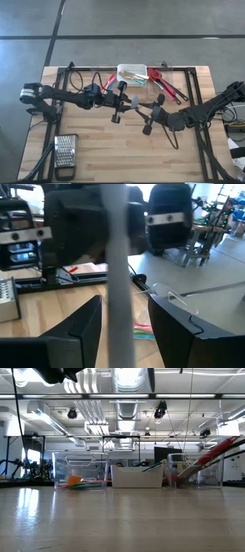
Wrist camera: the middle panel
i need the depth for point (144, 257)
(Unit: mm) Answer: 3564 mm
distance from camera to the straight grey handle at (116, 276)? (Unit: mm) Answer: 99 mm
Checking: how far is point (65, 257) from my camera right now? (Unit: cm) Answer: 12.5 cm
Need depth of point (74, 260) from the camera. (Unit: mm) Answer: 123 mm
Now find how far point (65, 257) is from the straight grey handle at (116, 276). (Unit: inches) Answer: 1.9 in
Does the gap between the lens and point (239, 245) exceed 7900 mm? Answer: no
